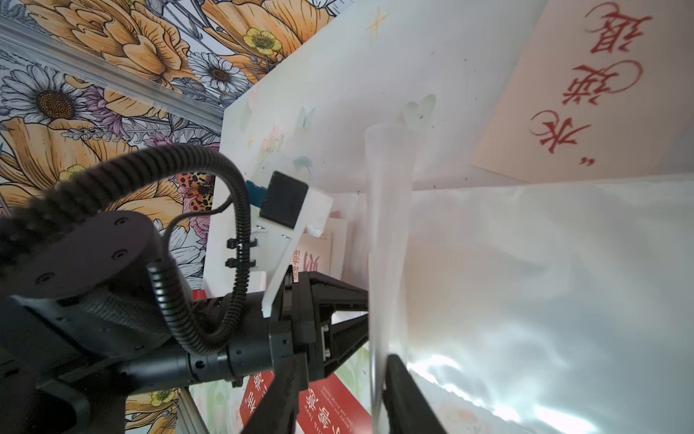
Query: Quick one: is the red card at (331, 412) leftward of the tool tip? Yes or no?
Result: Yes
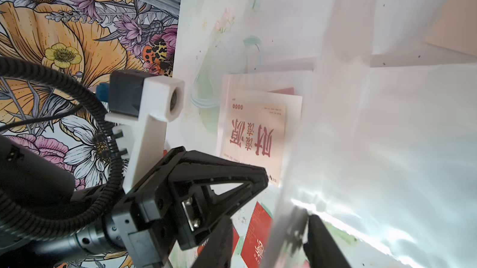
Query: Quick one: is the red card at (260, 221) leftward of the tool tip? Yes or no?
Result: Yes
